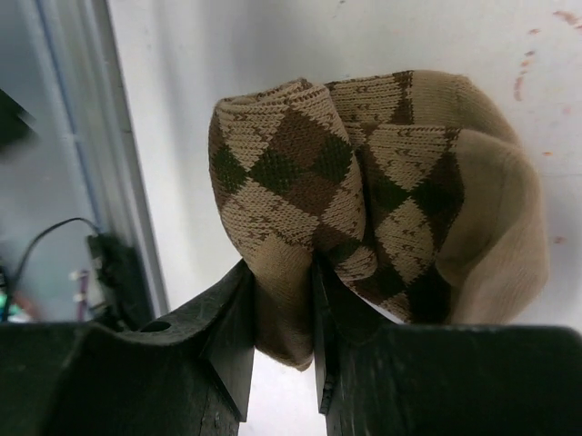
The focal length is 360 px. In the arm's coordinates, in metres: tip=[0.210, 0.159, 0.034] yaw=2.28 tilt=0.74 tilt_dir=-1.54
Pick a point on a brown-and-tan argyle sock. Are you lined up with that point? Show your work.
Brown-and-tan argyle sock: pixel (398, 174)
Where the gripper would land if lowered straight down: (320, 235)
Error right in the picture ≈ 0.042 m
Error up in the picture ≈ 0.043 m
Picture right, in the arm's axes = (cos(yaw), sin(yaw)) = (cos(2.28), sin(2.28)) = (-0.651, 0.759)
Picture up, in the arm's axes = (-sin(yaw), cos(yaw)) = (-0.759, -0.651)
Move = error right * picture right + error up * picture up = 0.042 * (-0.651, 0.759) + 0.043 * (-0.759, -0.651) = (-0.060, 0.004) m
Target = tip + move = (0.210, 0.159) + (-0.060, 0.004) = (0.150, 0.163) m
Distance to move = sqrt((-0.060)^2 + 0.004^2) = 0.060 m
Lined up (within 0.02 m)? 0.060 >= 0.02, so no
